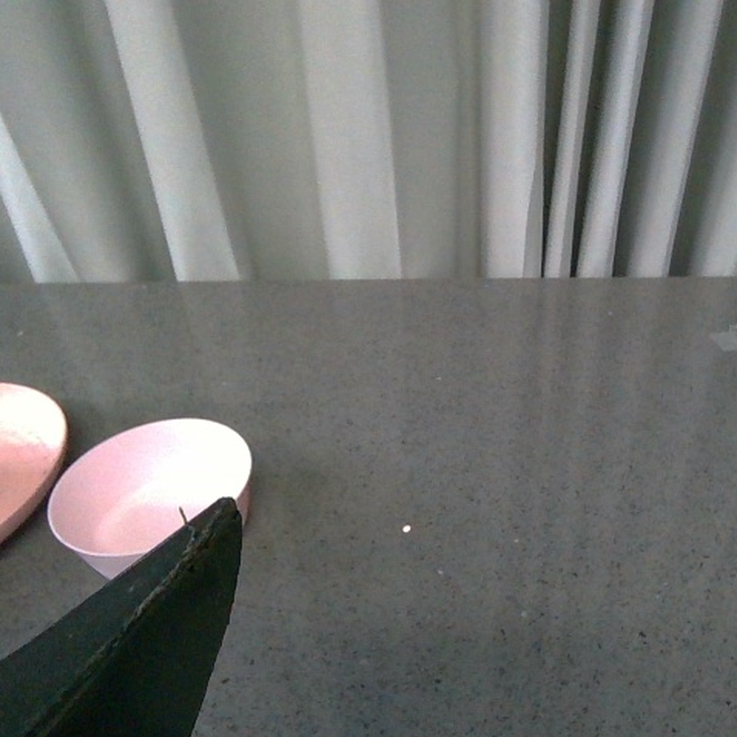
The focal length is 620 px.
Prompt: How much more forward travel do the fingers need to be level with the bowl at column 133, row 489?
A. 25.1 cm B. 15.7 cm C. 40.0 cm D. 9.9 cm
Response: A.

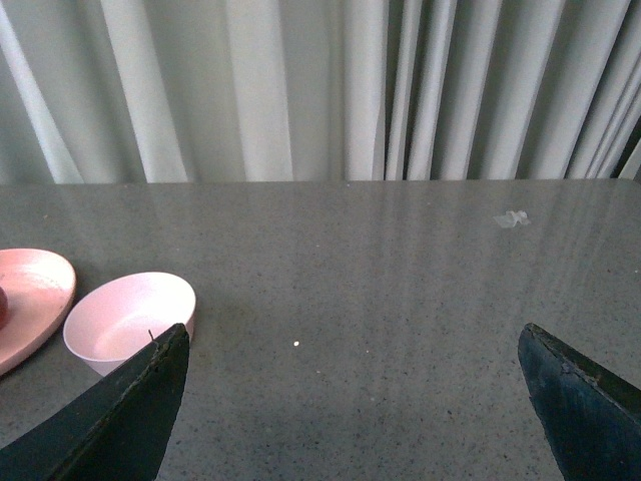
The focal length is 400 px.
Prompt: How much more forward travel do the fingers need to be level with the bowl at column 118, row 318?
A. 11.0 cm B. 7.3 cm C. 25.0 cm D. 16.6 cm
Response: C.

